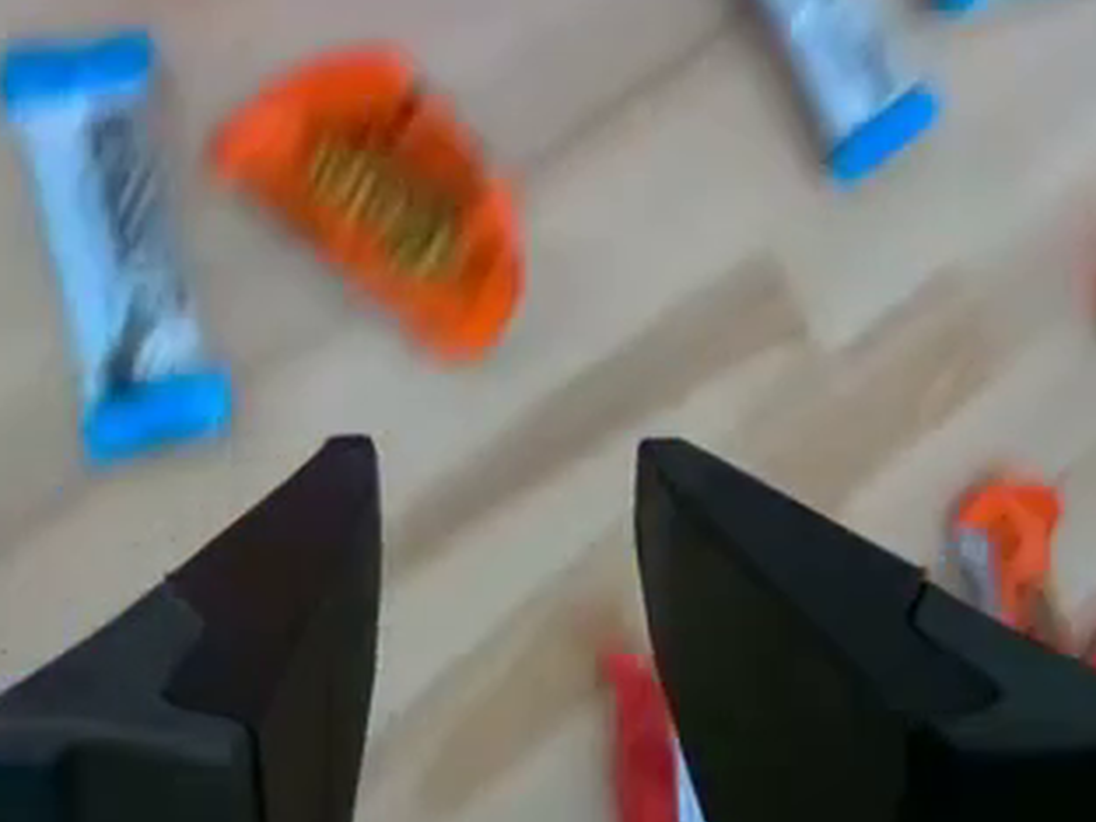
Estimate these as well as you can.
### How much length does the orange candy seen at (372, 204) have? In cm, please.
Looks like 7.9 cm.

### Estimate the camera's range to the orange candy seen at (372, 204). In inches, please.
Somewhere near 10.6 in.

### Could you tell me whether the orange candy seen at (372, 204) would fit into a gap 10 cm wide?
Yes

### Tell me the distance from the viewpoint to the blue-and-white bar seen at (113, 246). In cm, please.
Close to 26.1 cm.

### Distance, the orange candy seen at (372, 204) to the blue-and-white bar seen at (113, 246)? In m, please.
The distance is about 0.061 m.

